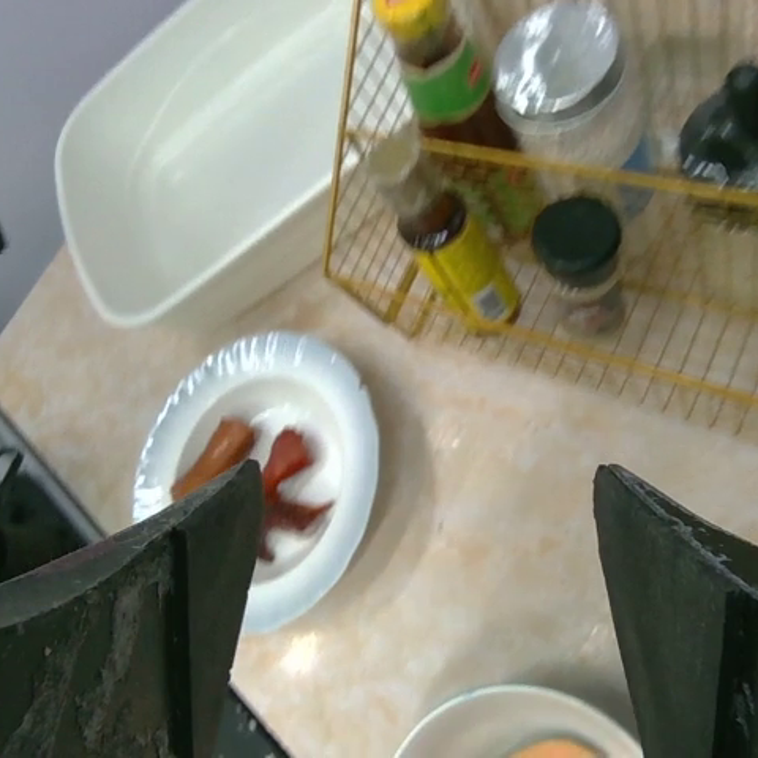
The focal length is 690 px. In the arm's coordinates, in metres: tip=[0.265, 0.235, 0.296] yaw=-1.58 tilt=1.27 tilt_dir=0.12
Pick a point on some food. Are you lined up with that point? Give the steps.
Food: at (229, 446)
Going straight down, the gripper lands at: (620, 588)
Error right in the picture ≈ -0.265 m
Error up in the picture ≈ 0.105 m
Picture right, in the arm's axes = (cos(yaw), sin(yaw)) = (cos(-1.58), sin(-1.58)) = (-0.009, -1.000)
Picture up, in the arm's axes = (-sin(yaw), cos(yaw)) = (1.000, -0.009)
Move = error right * picture right + error up * picture up = -0.265 * (-0.009, -1.000) + 0.105 * (1.000, -0.009) = (0.107, 0.264) m
Target = tip + move = (0.265, 0.235) + (0.107, 0.264) = (0.372, 0.499) m
Length of the move = sqrt(0.107^2 + 0.264^2) = 0.285 m
Lined up (within 0.02 m)? 0.285 >= 0.02, so no
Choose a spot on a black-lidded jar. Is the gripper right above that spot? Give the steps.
Black-lidded jar: at (577, 229)
Going straight down, the gripper lands at: (620, 588)
Error right in the picture ≈ 0.016 m, after correcting for the viewing angle (in raw pixels, the point is left of the landing spot)
Error up in the picture ≈ 0.144 m
Picture right, in the arm's axes = (cos(yaw), sin(yaw)) = (cos(-1.58), sin(-1.58)) = (-0.009, -1.000)
Picture up, in the arm's axes = (-sin(yaw), cos(yaw)) = (1.000, -0.009)
Move = error right * picture right + error up * picture up = 0.016 * (-0.009, -1.000) + 0.144 * (1.000, -0.009) = (0.144, -0.017) m
Target = tip + move = (0.265, 0.235) + (0.144, -0.017) = (0.409, 0.218) m
Length of the move = sqrt(0.144^2 + (-0.017)^2) = 0.145 m
Lined up (within 0.02 m)? 0.145 >= 0.02, so no
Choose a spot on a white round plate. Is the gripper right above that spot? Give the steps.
White round plate: at (280, 382)
Going straight down, the gripper lands at: (620, 588)
Error right in the picture ≈ -0.225 m
Error up in the picture ≈ 0.148 m
Picture right, in the arm's axes = (cos(yaw), sin(yaw)) = (cos(-1.58), sin(-1.58)) = (-0.009, -1.000)
Picture up, in the arm's axes = (-sin(yaw), cos(yaw)) = (1.000, -0.009)
Move = error right * picture right + error up * picture up = -0.225 * (-0.009, -1.000) + 0.148 * (1.000, -0.009) = (0.150, 0.224) m
Target = tip + move = (0.265, 0.235) + (0.150, 0.224) = (0.415, 0.459) m
Length of the move = sqrt(0.150^2 + 0.224^2) = 0.270 m
Lined up (within 0.02 m)? 0.270 >= 0.02, so no
